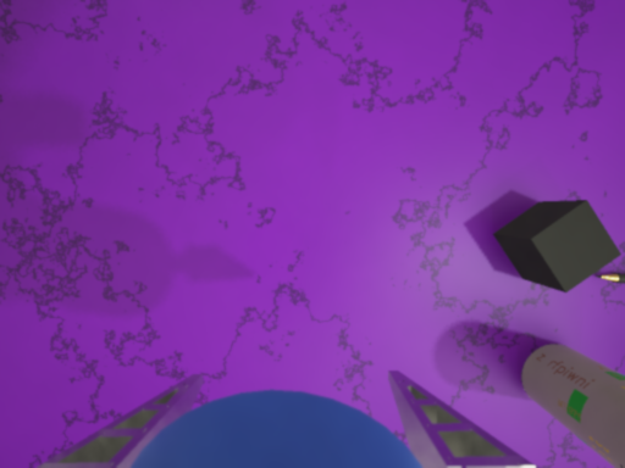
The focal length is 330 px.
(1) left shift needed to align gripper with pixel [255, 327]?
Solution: Yes
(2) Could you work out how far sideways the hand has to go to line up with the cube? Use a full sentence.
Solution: I need to move sideways to line up with the cube, and the move is 17.2 cm to the right.
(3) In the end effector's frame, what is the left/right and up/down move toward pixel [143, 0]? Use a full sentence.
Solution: You point straight at pixel [143, 0] after moving 11.9 cm to the left and 22.4 cm up.
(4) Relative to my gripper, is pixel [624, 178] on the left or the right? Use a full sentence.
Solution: With respect to the fingers, pixel [624, 178] is located on the right.
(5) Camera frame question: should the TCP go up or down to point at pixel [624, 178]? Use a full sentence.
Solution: In the camera picture, the jaws need to travel toward pixel [624, 178] by going up.
